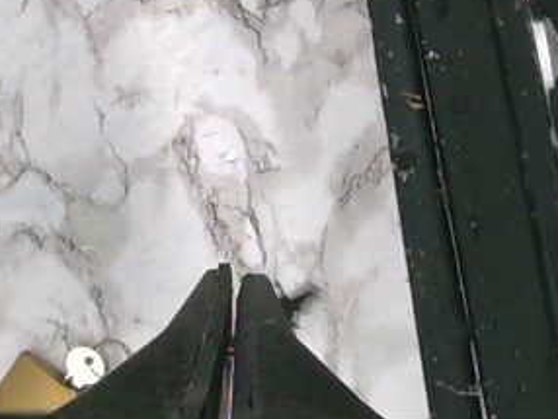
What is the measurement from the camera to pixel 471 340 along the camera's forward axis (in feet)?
1.352

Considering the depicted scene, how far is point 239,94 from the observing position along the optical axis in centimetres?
42.8

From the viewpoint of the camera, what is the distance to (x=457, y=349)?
1.350 ft

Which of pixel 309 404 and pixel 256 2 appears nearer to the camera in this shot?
pixel 309 404

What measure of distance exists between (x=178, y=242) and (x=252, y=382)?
1.102 feet

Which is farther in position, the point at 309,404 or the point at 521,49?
the point at 521,49

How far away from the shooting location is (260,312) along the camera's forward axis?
12.0 centimetres

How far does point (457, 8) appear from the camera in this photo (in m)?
0.425

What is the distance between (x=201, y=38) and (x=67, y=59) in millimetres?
79

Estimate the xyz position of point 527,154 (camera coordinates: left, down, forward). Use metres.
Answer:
(-0.135, -0.030, 0.415)

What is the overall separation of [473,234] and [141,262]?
0.182 m

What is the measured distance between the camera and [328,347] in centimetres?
41.3

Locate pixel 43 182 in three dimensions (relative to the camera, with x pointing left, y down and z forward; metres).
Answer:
(0.133, -0.016, 0.431)

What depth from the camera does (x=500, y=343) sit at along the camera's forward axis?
1.341ft

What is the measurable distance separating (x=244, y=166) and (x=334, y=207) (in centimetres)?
5.4

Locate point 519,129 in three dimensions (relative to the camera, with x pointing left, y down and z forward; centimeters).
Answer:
(-13.1, -4.4, 41.7)

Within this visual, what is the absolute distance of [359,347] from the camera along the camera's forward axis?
0.412 metres

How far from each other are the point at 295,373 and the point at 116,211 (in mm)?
345

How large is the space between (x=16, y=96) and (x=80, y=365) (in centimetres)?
15.7

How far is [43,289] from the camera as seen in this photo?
1.396ft
